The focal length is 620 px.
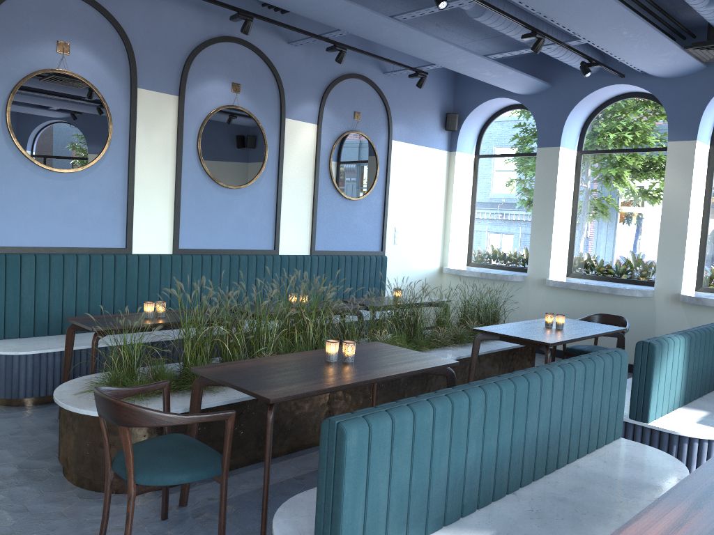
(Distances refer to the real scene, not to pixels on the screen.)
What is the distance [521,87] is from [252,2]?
11.4 ft

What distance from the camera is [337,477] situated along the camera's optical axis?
1913mm

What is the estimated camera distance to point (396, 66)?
8090mm

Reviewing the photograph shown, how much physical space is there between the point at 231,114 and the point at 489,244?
4473 millimetres

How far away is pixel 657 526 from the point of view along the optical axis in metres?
1.77

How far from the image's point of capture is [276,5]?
5.33m

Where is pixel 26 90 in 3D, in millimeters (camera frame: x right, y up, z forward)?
(-2683, 1439, 5015)

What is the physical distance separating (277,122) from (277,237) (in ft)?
4.19

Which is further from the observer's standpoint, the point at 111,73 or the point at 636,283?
the point at 636,283

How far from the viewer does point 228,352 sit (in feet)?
13.6

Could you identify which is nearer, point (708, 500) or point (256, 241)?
point (708, 500)

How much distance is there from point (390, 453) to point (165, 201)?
4.56m

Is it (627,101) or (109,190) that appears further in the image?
(627,101)

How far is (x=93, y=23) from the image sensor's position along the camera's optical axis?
17.6 feet

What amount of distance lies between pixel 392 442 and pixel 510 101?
7491 millimetres

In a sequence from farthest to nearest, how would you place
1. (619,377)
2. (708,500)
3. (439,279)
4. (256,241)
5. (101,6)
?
(439,279) → (256,241) → (101,6) → (619,377) → (708,500)

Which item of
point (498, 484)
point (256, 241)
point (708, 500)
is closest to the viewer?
point (708, 500)

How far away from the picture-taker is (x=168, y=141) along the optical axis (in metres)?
5.94

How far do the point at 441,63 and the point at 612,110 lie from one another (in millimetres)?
2562

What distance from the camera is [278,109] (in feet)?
22.4

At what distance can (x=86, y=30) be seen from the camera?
531 centimetres

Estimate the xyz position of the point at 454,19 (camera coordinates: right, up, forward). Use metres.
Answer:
(1.09, 2.78, 6.92)

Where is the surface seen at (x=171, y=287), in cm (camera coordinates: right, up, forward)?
(-181, -19, 602)
